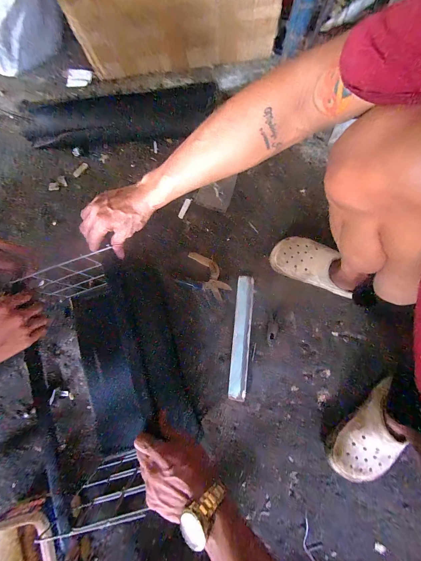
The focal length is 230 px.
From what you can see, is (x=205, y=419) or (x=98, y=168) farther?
(x=98, y=168)

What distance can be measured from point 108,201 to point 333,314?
555mm

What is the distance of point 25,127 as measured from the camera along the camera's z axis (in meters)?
0.67

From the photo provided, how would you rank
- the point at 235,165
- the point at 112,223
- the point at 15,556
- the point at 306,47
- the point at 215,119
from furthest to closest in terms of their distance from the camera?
the point at 306,47
the point at 15,556
the point at 112,223
the point at 235,165
the point at 215,119

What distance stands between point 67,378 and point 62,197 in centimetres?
51.9

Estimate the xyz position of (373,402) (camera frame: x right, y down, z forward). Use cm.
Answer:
(33.9, 25.5, 48.5)

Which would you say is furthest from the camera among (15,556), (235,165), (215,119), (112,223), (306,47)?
(306,47)

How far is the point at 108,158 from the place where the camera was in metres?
0.69

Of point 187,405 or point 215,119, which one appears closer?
point 215,119

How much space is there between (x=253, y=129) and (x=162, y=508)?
501 mm

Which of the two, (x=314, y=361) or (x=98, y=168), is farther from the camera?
(x=98, y=168)

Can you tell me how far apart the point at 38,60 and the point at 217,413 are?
102.2 centimetres

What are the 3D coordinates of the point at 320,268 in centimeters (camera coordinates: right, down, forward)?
(25.8, -2.8, 54.0)

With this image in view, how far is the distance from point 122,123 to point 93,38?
0.17m

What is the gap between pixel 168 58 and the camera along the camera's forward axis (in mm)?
588

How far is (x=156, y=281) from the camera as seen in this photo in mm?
614

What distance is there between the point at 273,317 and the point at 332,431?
10.53 inches

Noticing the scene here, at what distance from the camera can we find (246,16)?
516 millimetres

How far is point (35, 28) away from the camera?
0.55m

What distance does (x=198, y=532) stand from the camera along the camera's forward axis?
28.6 centimetres

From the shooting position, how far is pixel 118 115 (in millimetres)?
649

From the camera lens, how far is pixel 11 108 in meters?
0.65

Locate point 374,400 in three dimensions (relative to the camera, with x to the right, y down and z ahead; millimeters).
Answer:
(342, 251, 486)
